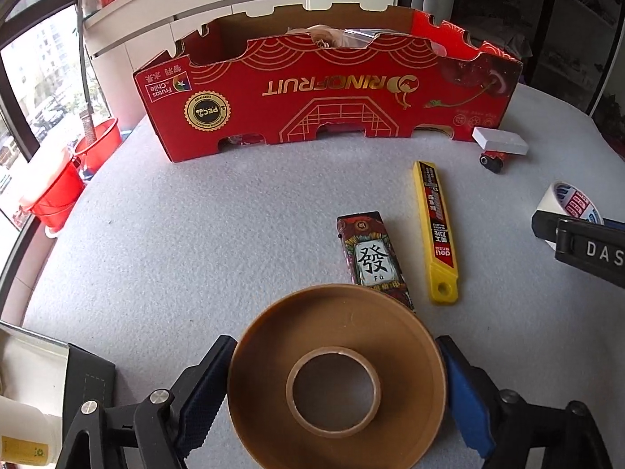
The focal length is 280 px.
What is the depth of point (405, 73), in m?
0.150
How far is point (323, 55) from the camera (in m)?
0.136
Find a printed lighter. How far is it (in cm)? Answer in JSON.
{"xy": [372, 257], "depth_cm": 13.3}
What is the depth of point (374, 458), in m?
0.081
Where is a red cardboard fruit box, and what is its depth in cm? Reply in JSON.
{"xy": [323, 94], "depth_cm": 16.3}
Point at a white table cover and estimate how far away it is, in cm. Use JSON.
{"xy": [206, 238], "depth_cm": 15.1}
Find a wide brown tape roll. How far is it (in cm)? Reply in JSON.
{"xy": [336, 449], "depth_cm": 8.5}
